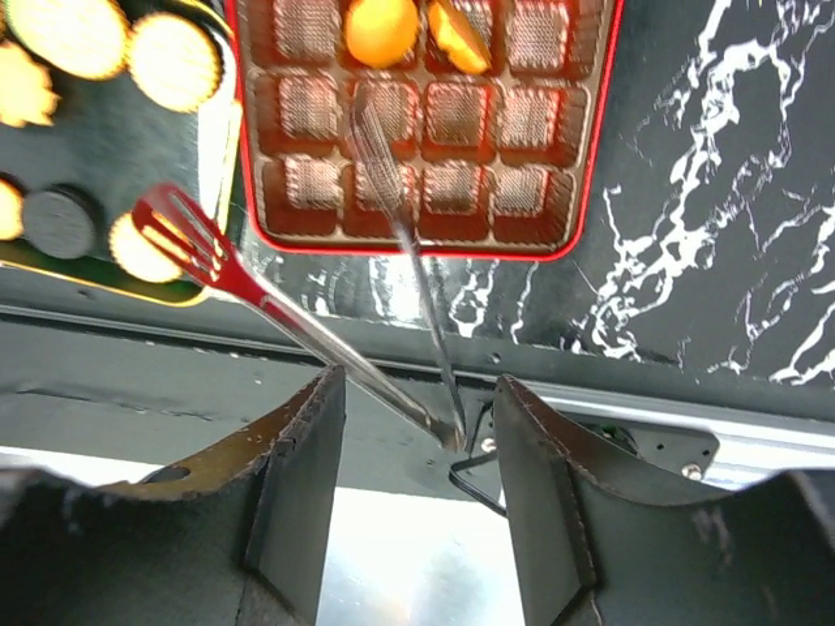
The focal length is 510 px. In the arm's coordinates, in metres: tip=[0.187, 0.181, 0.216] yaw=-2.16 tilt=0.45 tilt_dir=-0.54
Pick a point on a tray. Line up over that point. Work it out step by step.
Tray: at (493, 149)
Where the gripper would land: (426, 240)
Offset right in the image ≈ 0.040 m
Offset up in the image ≈ 0.045 m
Image right, in the arm's axes = (cos(yaw), sin(yaw)) = (cos(-2.16), sin(-2.16)) = (-0.556, -0.831)
Image up, in the arm's axes = (-sin(yaw), cos(yaw)) = (0.831, -0.556)
Move = offset right * image right + offset up * image up = 0.040 * (-0.556, -0.831) + 0.045 * (0.831, -0.556) = (0.015, -0.058) m
Goal = tip + move = (0.187, 0.181) + (0.015, -0.058) = (0.202, 0.123) m
Length of the move = sqrt(0.015^2 + (-0.058)^2) = 0.060 m
Lined up already (within 0.02 m)? 0.060 >= 0.02, so no
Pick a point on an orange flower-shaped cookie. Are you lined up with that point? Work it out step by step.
Orange flower-shaped cookie: at (28, 98)
Where the gripper would land: (426, 240)
Offset right in the image ≈ -0.224 m
Offset up in the image ≈ 0.076 m
Image right, in the arm's axes = (cos(yaw), sin(yaw)) = (cos(-2.16), sin(-2.16)) = (-0.556, -0.831)
Image up, in the arm's axes = (-sin(yaw), cos(yaw)) = (0.831, -0.556)
Move = offset right * image right + offset up * image up = -0.224 * (-0.556, -0.831) + 0.076 * (0.831, -0.556) = (0.188, 0.144) m
Goal = tip + move = (0.187, 0.181) + (0.188, 0.144) = (0.375, 0.325) m
Length of the move = sqrt(0.188^2 + 0.144^2) = 0.237 m
Lined up (within 0.02 m)? 0.237 >= 0.02, so no
